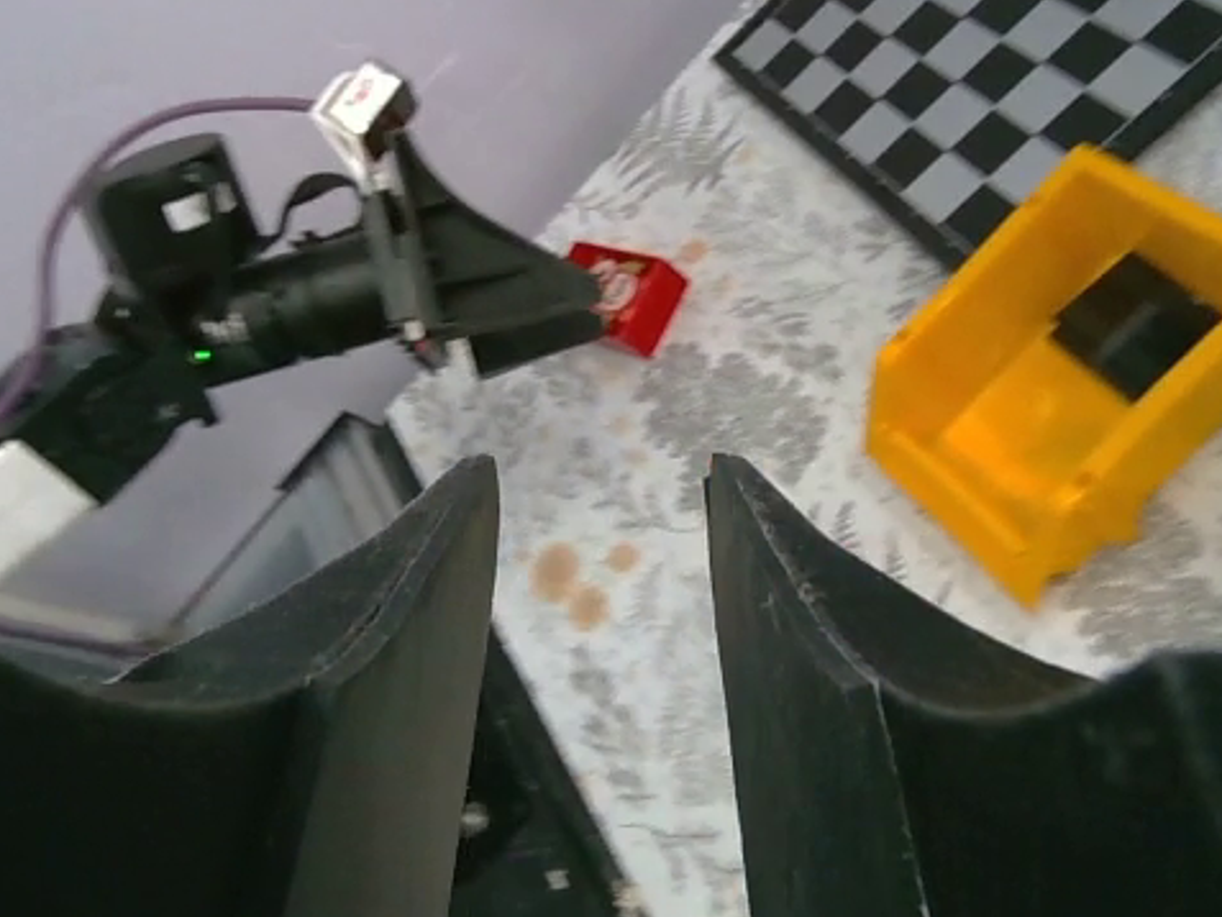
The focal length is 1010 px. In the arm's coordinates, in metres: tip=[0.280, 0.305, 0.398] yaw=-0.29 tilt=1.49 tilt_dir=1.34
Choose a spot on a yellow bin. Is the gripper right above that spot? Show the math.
Yellow bin: at (1038, 462)
Going straight down, the gripper lands at: (1180, 830)
Gap right in the picture: about -0.014 m
Gap up in the picture: about 0.168 m
Picture right, in the arm's axes = (cos(yaw), sin(yaw)) = (cos(-0.29), sin(-0.29)) = (0.958, -0.286)
Picture up, in the arm's axes = (-sin(yaw), cos(yaw)) = (0.286, 0.958)
Move = gap right * picture right + gap up * picture up = -0.014 * (0.958, -0.286) + 0.168 * (0.286, 0.958) = (0.035, 0.165) m
Goal = tip + move = (0.280, 0.305) + (0.035, 0.165) = (0.315, 0.470) m
Distance to move = sqrt(0.035^2 + 0.165^2) = 0.169 m
Lined up (within 0.02 m)? 0.169 >= 0.02, so no
